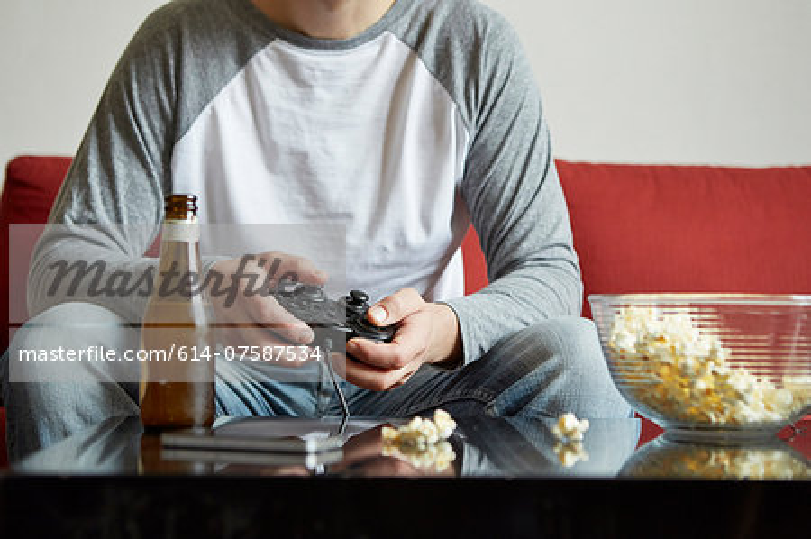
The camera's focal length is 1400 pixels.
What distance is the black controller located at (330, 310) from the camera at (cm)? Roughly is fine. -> 152 cm.
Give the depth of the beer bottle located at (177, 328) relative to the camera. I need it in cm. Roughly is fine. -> 140 cm.
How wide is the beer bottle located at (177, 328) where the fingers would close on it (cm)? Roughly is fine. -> 7 cm.
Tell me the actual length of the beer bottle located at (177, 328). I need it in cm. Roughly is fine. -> 23 cm.
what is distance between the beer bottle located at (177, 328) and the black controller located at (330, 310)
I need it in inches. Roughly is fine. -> 7 in.
